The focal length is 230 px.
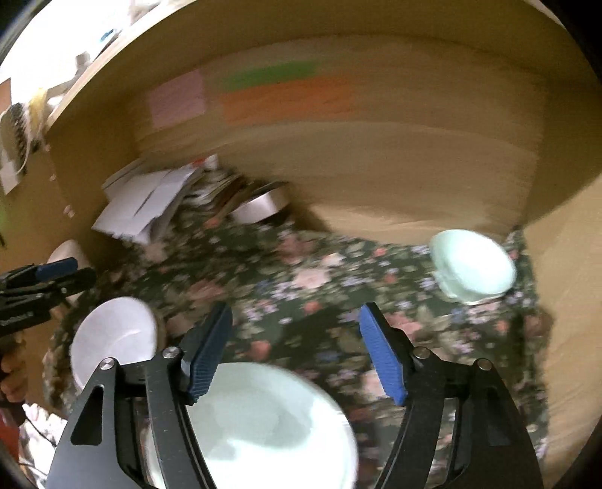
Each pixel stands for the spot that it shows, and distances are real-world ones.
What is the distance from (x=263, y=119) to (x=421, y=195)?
0.880ft

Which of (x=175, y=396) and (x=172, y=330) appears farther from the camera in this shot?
(x=172, y=330)

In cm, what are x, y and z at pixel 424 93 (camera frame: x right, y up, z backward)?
(16.8, 20.2, -21.4)

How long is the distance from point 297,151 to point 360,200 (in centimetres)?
12.4

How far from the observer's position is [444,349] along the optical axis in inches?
8.43

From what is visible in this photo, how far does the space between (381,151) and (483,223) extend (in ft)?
0.707

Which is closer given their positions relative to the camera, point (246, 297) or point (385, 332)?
point (385, 332)

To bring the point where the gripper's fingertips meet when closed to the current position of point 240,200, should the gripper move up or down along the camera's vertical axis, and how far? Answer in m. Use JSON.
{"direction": "up", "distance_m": 0.108}

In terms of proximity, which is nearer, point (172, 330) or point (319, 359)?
point (319, 359)

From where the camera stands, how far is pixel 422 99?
222 millimetres

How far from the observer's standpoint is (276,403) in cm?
18.8

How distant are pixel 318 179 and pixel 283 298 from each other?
189 mm

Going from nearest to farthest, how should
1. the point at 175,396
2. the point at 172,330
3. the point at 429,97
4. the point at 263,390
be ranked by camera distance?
the point at 175,396
the point at 263,390
the point at 429,97
the point at 172,330

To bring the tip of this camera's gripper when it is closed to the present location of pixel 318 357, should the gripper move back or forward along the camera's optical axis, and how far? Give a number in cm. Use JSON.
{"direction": "forward", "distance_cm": 10.9}

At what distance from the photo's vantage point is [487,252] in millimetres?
279

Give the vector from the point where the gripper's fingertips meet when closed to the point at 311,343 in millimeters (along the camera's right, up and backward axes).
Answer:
(18, -73, -123)

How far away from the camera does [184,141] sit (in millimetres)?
372

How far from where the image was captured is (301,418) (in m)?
0.173

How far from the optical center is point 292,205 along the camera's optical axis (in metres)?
0.400

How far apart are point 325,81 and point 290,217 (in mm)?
217

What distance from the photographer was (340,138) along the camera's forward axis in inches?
11.80

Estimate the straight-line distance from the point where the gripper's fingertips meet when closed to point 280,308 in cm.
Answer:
17.4

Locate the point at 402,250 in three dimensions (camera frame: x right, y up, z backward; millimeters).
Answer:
(179, -2, -360)

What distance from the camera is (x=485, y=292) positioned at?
26.4cm

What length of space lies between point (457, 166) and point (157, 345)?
17.86 inches

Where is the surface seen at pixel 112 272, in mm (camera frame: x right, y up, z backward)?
(-344, -44, -339)

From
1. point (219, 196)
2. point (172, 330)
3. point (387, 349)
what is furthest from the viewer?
point (219, 196)
